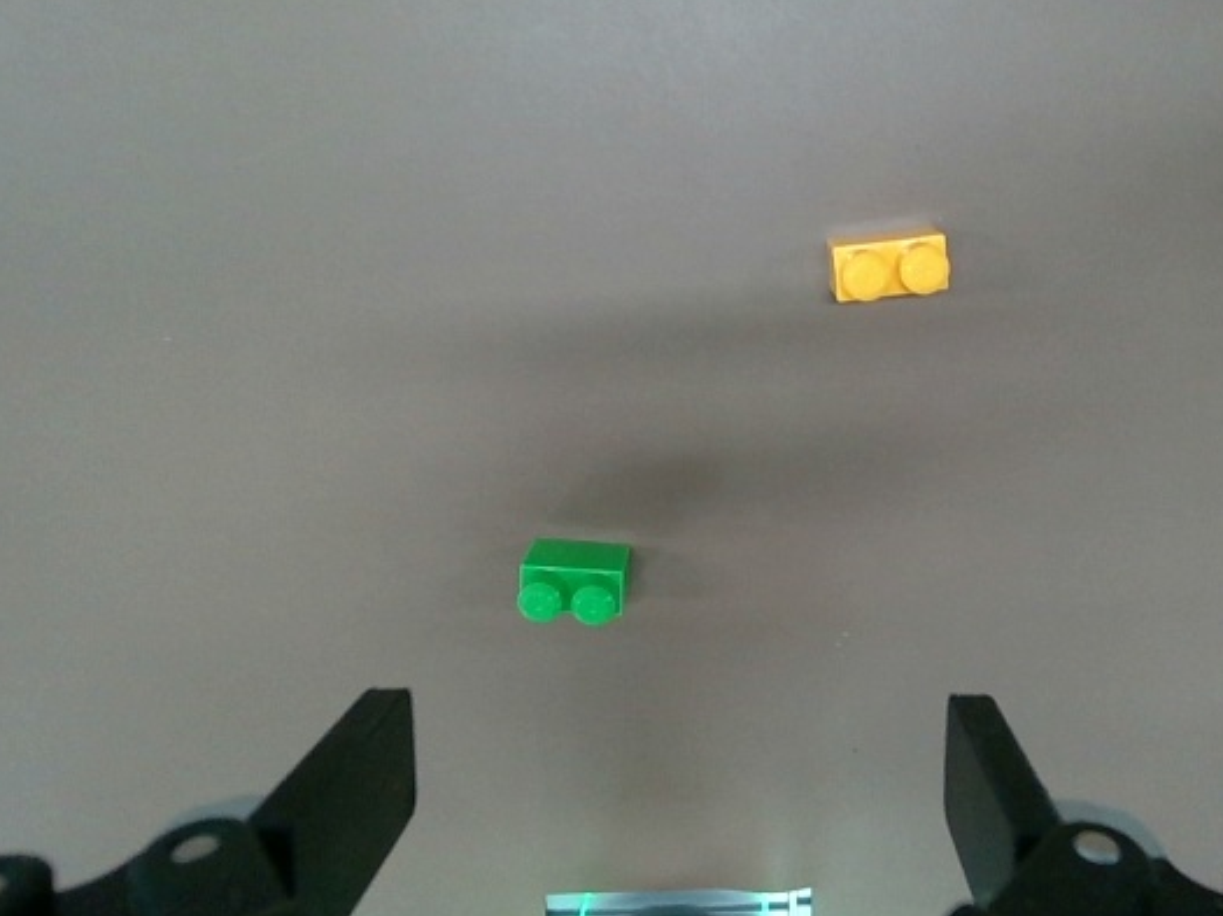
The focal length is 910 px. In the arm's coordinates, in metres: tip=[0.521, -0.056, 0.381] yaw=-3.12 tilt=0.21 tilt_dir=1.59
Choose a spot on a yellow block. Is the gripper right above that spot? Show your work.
Yellow block: pixel (886, 266)
Going straight down, the gripper lands at: (722, 282)
Error right in the image ≈ 0.090 m
Error up in the image ≈ 0.015 m
Image right, in the arm's axes = (cos(yaw), sin(yaw)) = (cos(-3.12), sin(-3.12)) = (-1.000, -0.022)
Image up, in the arm's axes = (-sin(yaw), cos(yaw)) = (0.022, -1.000)
Move = error right × image right + error up × image up = 0.090 × (-1.000, -0.022) + 0.015 × (0.022, -1.000) = (-0.090, -0.017) m
Goal = tip + move = (0.521, -0.056) + (-0.090, -0.017) = (0.431, -0.073) m
Distance to move = √((-0.090)² + (-0.017)²) = 0.092 m
Lined up (within 0.02 m)? 0.092 ≥ 0.02, so no
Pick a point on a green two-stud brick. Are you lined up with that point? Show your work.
Green two-stud brick: pixel (581, 576)
Going straight down, the gripper lands at: (722, 282)
Error right in the image ≈ -0.090 m
Error up in the image ≈ -0.172 m
Image right, in the arm's axes = (cos(yaw), sin(yaw)) = (cos(-3.12), sin(-3.12)) = (-1.000, -0.022)
Image up, in the arm's axes = (-sin(yaw), cos(yaw)) = (0.022, -1.000)
Move = error right × image right + error up × image up = -0.090 × (-1.000, -0.022) + (-0.172) × (0.022, -1.000) = (0.086, 0.174) m
Goal = tip + move = (0.521, -0.056) + (0.086, 0.174) = (0.607, 0.118) m
Distance to move = √(0.086² + 0.174²) = 0.194 m
Lined up (within 0.02 m)? 0.194 ≥ 0.02, so no
